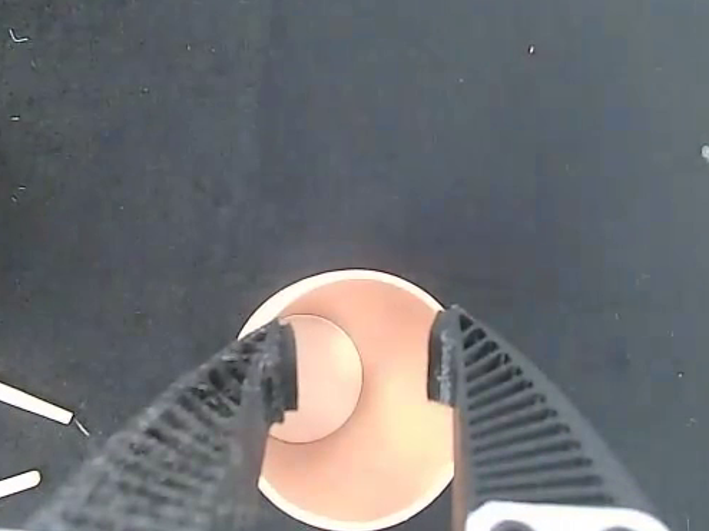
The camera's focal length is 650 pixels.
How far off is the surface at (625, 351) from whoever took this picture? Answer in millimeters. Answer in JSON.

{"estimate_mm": 338}

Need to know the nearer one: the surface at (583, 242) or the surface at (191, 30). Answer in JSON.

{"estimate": "surface at (191, 30)"}

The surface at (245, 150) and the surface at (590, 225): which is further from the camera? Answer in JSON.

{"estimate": "surface at (590, 225)"}

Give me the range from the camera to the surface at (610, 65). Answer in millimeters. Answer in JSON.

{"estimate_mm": 348}

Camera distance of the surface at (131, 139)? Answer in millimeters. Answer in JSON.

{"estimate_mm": 276}

